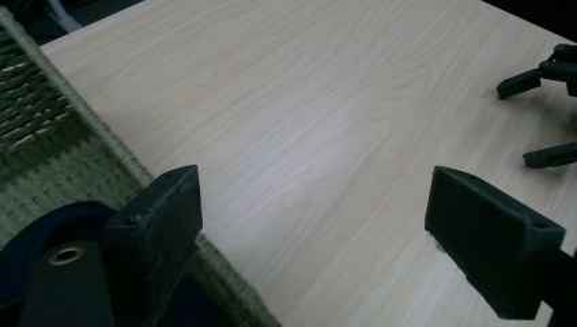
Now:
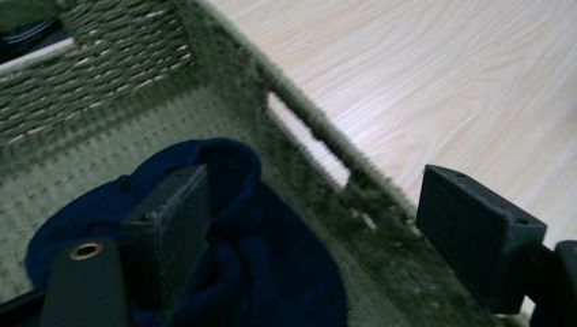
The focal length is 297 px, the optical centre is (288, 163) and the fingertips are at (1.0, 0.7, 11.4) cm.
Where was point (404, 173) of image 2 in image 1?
[312, 210]
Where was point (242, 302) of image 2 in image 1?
out of view
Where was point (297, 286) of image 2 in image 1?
out of view
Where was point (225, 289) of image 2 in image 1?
out of view
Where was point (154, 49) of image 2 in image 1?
[25, 104]
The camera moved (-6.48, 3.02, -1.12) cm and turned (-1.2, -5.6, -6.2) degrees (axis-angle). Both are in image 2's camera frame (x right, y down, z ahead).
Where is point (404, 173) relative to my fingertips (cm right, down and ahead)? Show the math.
Same point in image 1: (312, 210)
Lens distortion: small
With the camera's turn undone = (312, 210) rotated by (1.2, 5.6, 6.2) degrees = (336, 208)
Disparity in x = 336 − 404 = -68 px
Pixels from centre = 336 − 288 = 48 px
Depth = (focal length × move right − pixels from centre × move ahead) ÷ disparity = (297 × (-6.48) − 48 × (-1.12)) ÷ (-68) = (-1924.56 − (-53.76)) ÷ (-68) = -1870.8 ÷ (-68) = 27.5 cm
Right of the camera = (x − centre x) × depth ÷ focal length = (404 − 288) × 27.5 ÷ 297 = 10.7 cm
Down from the camera = (y − centre y) × depth ÷ focal length = (173 − 163) × 27.5 ÷ 297 = 0.9 cm
Offset = (right, down, depth) − fingertips = (10.7, 0.9, 27.5) − (1.0, 0.7, 11.4) = (9.7, 0.2, 16.1) cm
Would closing now pinch that exact spot? no
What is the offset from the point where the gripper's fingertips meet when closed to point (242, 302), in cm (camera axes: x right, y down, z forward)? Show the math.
Same point in image 1: out of view, so can't triangulate
Depth ≈ 16.5 cm
Right of the camera = (x − centre x) × depth ÷ focal length = (242 − 288) × 16.5 ÷ 297 = -2.6 cm
Down from the camera = (y − centre y) × depth ÷ focal length = (302 − 163) × 16.5 ÷ 297 = 7.7 cm
Offset = (right, down, depth) − fingertips = (-2.6, 7.7, 16.5) − (1.0, 0.7, 11.4) = (-3.6, 7.0, 5.1) cm
Would closing now pinch that exact spot? no
